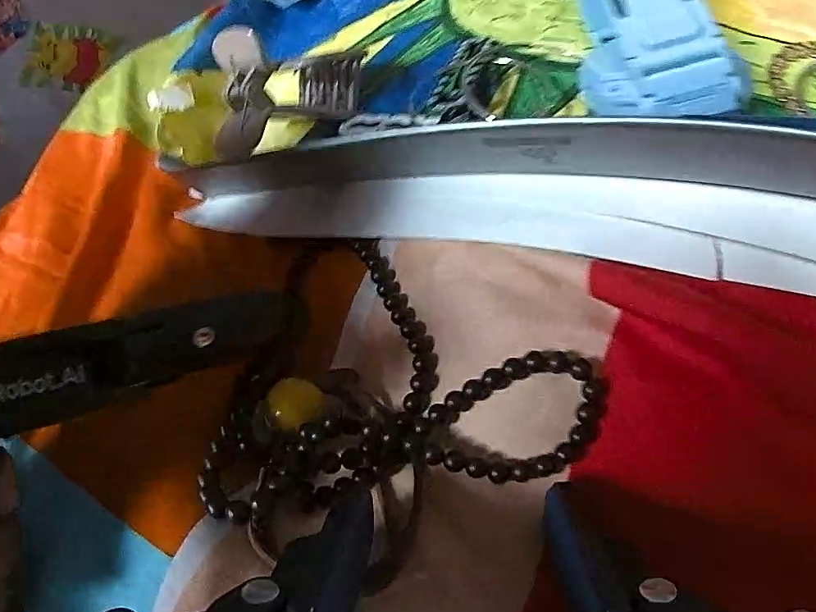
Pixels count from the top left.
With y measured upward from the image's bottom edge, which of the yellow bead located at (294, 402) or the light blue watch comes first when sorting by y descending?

The light blue watch.

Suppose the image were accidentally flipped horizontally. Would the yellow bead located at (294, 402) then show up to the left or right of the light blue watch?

Right.

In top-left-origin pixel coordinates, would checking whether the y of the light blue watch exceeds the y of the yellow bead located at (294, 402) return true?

No.

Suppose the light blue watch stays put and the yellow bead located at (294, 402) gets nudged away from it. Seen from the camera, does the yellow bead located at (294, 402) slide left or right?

Left.

